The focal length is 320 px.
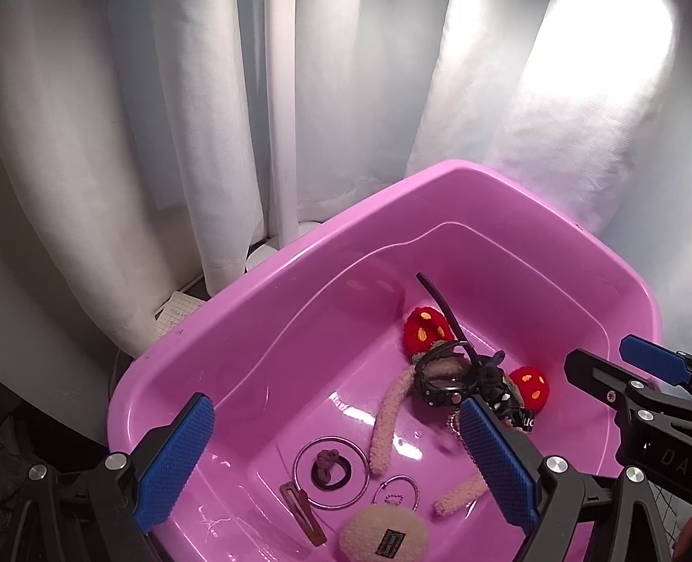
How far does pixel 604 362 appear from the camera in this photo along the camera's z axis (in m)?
0.106

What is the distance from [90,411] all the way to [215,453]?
0.365 meters

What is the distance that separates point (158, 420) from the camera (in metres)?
0.127

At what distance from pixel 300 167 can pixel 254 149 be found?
0.058m

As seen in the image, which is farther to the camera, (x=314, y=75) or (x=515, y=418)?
(x=314, y=75)

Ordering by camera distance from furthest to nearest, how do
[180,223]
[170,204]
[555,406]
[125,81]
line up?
1. [180,223]
2. [170,204]
3. [555,406]
4. [125,81]

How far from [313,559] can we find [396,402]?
0.173m

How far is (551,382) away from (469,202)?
225mm

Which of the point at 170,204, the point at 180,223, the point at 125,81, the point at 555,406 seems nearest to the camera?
the point at 125,81

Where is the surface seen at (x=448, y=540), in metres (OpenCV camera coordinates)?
(0.099, 0.239, 0.211)

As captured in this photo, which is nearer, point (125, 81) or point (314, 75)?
point (125, 81)

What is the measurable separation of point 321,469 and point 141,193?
0.334 metres

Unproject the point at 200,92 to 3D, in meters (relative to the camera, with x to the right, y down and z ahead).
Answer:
(-0.108, -0.147, 0.192)

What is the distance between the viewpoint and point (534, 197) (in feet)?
0.823

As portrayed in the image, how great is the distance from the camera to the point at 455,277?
35.5cm

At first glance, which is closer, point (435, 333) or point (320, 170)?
point (435, 333)

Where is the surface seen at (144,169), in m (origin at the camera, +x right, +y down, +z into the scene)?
(-0.207, -0.121, 0.267)

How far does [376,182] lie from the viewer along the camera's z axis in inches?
17.76

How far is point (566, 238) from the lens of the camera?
241mm

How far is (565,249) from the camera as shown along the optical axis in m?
0.245

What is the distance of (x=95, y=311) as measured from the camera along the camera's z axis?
23.8cm

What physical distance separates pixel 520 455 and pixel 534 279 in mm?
264

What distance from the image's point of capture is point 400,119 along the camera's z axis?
37.6 centimetres
